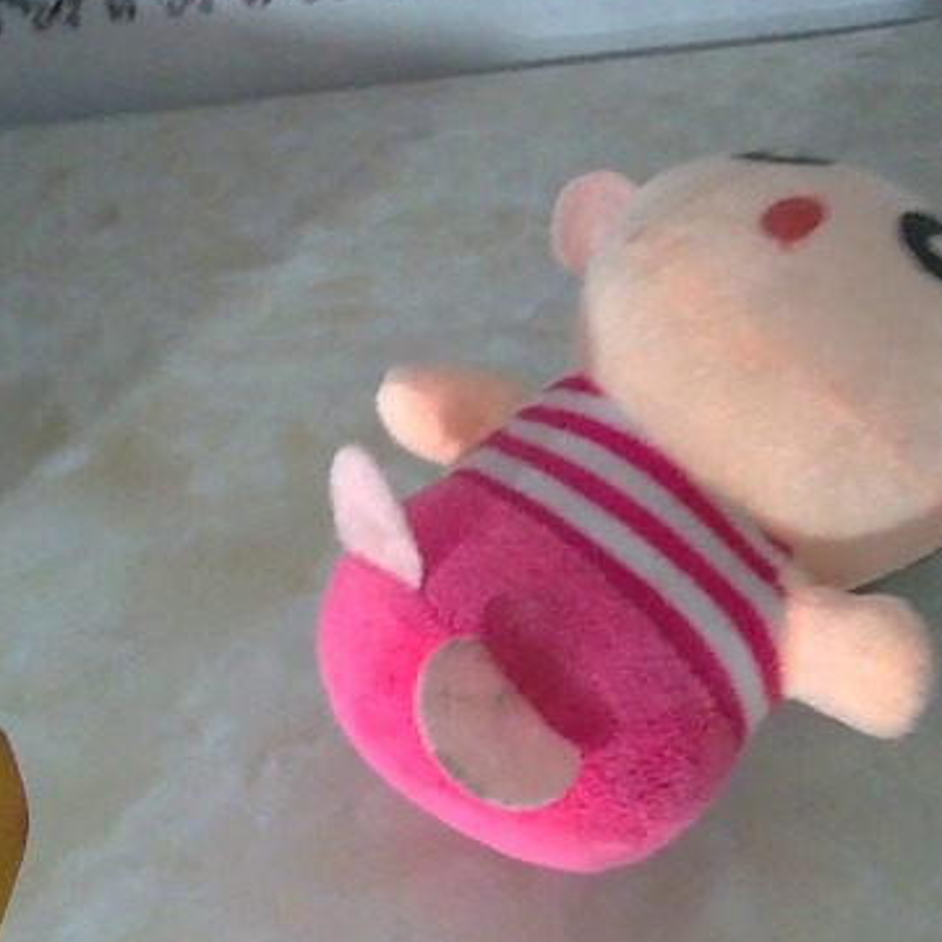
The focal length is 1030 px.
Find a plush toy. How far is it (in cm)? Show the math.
Position in the image: (815, 392)
Edges: (548, 386), (911, 724)
Apparent span = √((911 − 548)² + (724 − 386)²) = 496 px
True span ≈ 9.7 cm
Depth = focal length × true span / apparent span = 1030 × 9.7 / 496 = 20.1 cm
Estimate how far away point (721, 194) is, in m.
0.23
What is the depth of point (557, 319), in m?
0.34
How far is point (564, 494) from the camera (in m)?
0.20
